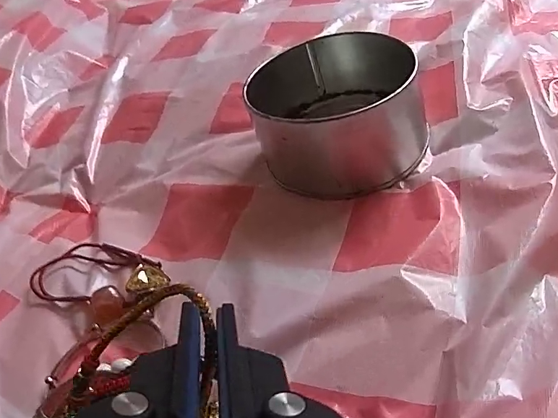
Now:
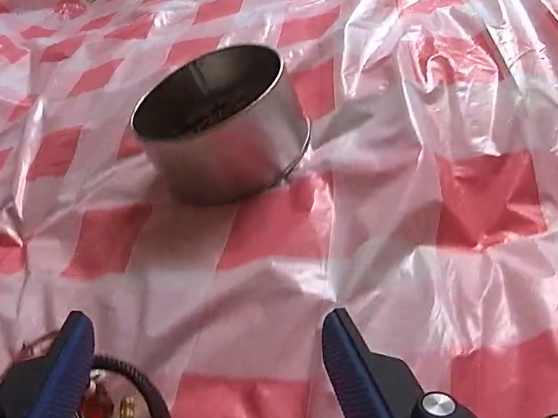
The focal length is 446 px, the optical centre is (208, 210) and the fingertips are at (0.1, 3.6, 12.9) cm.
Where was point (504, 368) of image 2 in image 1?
out of view
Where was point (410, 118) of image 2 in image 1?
[540, 139]
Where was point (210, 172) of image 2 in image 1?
[327, 162]
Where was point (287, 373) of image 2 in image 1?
[412, 396]
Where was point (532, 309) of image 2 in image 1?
out of view
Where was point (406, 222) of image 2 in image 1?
[539, 248]
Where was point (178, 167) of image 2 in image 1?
[291, 150]
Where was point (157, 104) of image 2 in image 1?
[268, 80]
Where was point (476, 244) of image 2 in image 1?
out of view
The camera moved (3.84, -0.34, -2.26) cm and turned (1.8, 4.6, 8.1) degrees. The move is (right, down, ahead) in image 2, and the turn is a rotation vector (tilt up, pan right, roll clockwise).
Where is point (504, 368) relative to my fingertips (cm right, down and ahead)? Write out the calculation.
Match in image 1: out of view, so can't triangulate
Depth: about 11.1 cm
Right of the camera: about 9.3 cm
Down from the camera: about 5.0 cm
Offset = (right, down, depth) - fingertips = (9.3, 5.0, 11.1) - (0.1, 3.6, 12.9) = (9.2, 1.4, -1.8) cm
Is that point where the fingertips would close? no
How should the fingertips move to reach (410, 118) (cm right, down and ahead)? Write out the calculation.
Match in image 1: (540, 139)
Lens distortion: too large to triangulate
Depth: about 20.5 cm
Right of the camera: about 10.2 cm
Down from the camera: about -4.7 cm
Offset = (right, down, depth) - fingertips = (10.2, -4.7, 20.5) - (0.1, 3.6, 12.9) = (10.1, -8.3, 7.6) cm
Is that point where the fingertips would close? no
